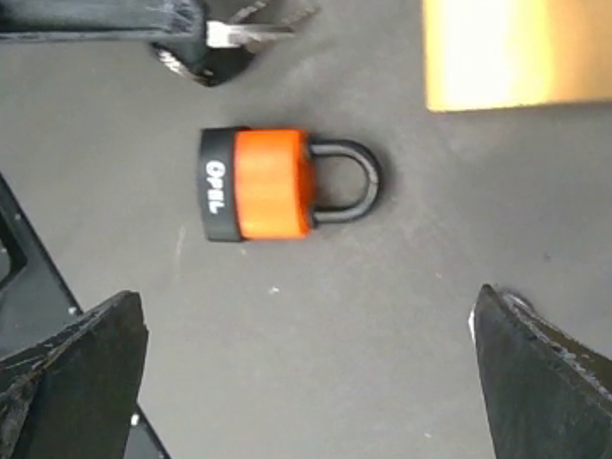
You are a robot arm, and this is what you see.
Question: Can I get the width of the orange-and-black padlock at 254,173?
Answer: The breadth of the orange-and-black padlock at 254,173 is about 1.6 in.

Question: What is the longest dimension of the orange-and-black padlock at 254,173?
Answer: The estimate for the length of the orange-and-black padlock at 254,173 is 2.8 in.

Question: depth of the orange-and-black padlock at 254,173
Answer: The z-distance from the camera to the orange-and-black padlock at 254,173 is 10.1 in.

Question: I'm wondering how far the orange-and-black padlock at 254,173 is from the large brass padlock at 527,24.
Answer: The large brass padlock at 527,24 and the orange-and-black padlock at 254,173 sit about 4.4 in from each other.

